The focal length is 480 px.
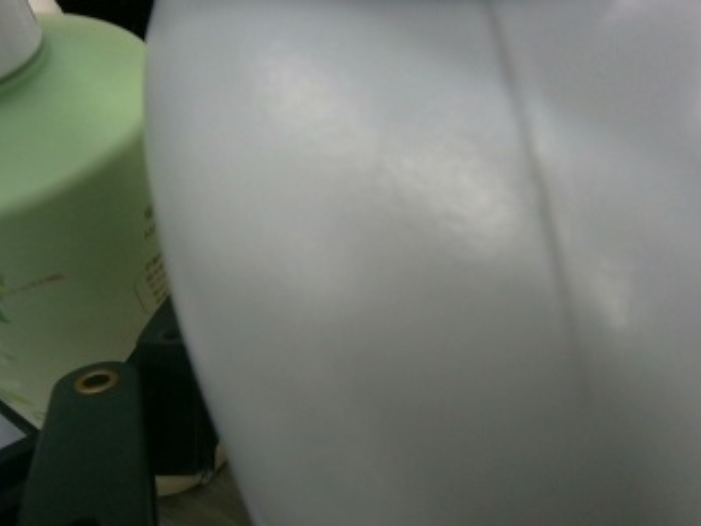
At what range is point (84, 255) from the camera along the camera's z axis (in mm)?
116

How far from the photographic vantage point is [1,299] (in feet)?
0.366

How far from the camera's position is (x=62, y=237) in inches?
4.31

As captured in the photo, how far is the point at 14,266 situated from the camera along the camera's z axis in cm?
10.7

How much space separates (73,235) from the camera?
0.111m

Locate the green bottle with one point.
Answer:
(12,220)

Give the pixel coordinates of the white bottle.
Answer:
[472,272]

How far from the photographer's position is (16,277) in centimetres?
10.9

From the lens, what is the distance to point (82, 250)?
0.115m
